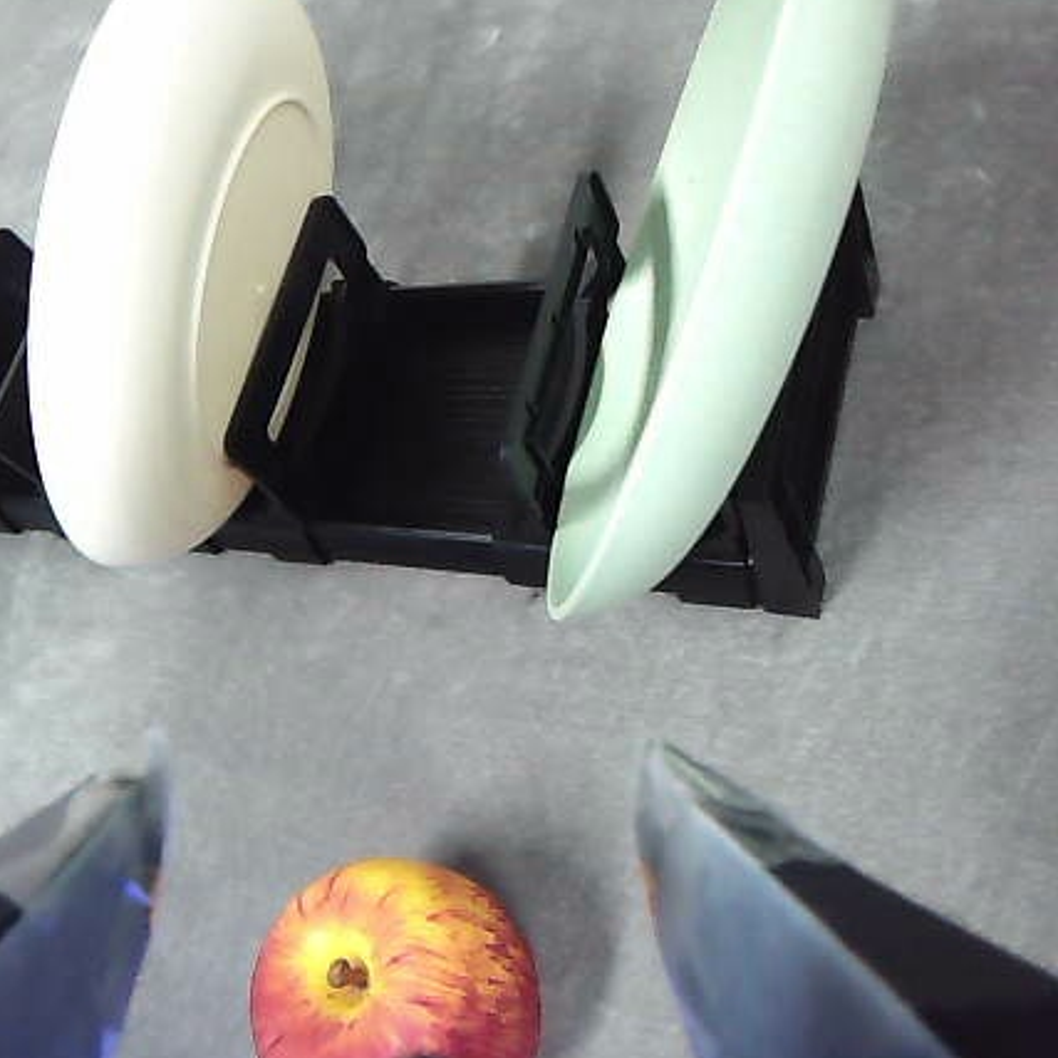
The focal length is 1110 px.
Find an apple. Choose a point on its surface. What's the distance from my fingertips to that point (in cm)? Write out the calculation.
Where the fingertips would meet: at (405, 771), depth ≈ 13.4 cm
Apple: at (395, 962), depth ≈ 27.5 cm
Ahead = object depth - fingertip depth = 27.5 - 13.4 = 14.1 cm
Right of the fingertips ≈ -0.3 cm
Down from the fingertips ≈ 7.4 cm
Distance = √(ahead² + right² + down²) = √(14.1² + (-0.3)² + 7.4²) = 15.9 cm
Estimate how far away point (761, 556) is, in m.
0.303
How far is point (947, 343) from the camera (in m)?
0.348
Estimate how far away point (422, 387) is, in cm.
43.2
